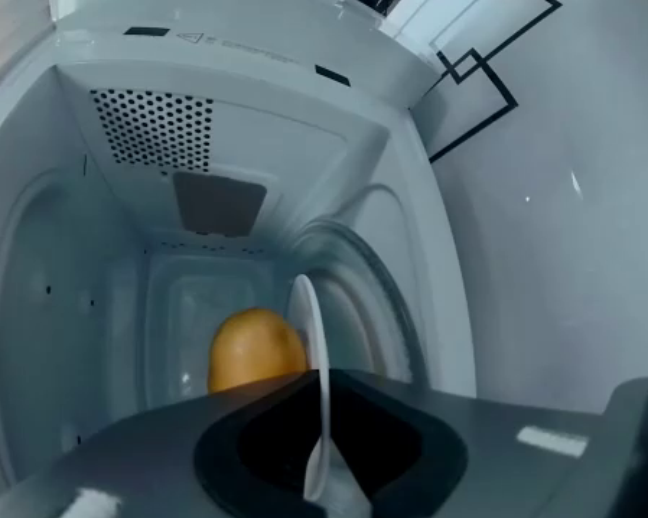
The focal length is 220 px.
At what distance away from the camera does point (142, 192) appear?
135 millimetres

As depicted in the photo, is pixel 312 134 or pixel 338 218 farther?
pixel 338 218

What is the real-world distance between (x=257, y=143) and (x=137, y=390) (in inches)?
9.80

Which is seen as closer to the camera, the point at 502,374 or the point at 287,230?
the point at 502,374

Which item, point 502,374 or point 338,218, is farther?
point 338,218

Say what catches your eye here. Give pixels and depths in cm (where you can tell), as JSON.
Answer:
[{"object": "round orange food", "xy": [253, 349], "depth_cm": 11.5}, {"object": "white plate", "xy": [315, 361]}]

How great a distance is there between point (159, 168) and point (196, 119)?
5.1cm

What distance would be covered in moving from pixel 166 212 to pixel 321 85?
0.16 meters

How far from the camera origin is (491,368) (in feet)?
0.33

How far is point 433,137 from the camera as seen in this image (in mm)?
143

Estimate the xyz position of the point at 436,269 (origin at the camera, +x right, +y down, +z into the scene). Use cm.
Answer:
(5.1, 0.4, 9.1)

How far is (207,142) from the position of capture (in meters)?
0.11

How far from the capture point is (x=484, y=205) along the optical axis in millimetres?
112

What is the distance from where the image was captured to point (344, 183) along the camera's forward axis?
0.459 feet

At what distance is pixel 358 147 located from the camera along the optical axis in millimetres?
120

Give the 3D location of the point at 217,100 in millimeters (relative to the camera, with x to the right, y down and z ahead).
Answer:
(-51, -76, 86)

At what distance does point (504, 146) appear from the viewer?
98 millimetres
